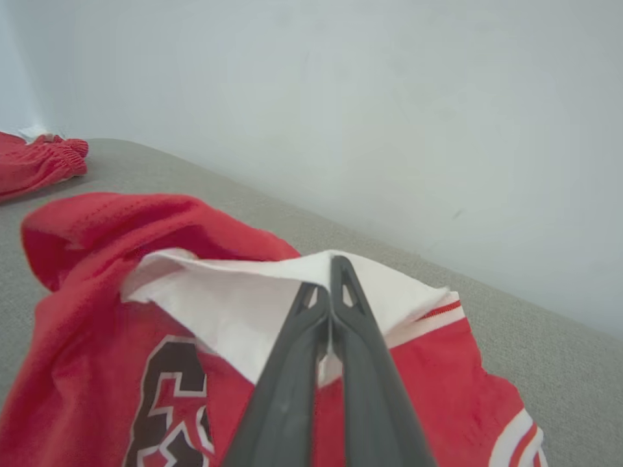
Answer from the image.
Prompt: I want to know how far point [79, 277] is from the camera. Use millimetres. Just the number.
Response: 131

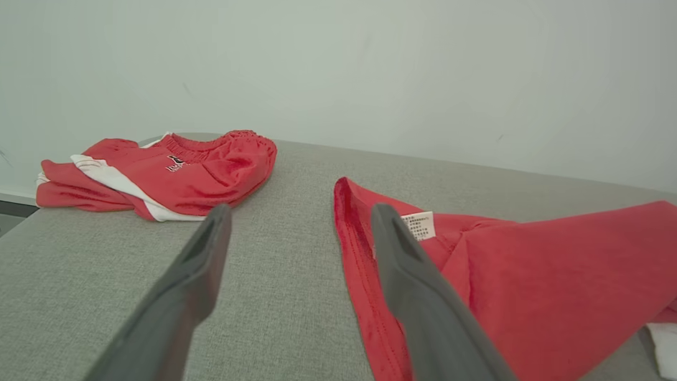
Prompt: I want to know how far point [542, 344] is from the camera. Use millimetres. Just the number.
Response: 204

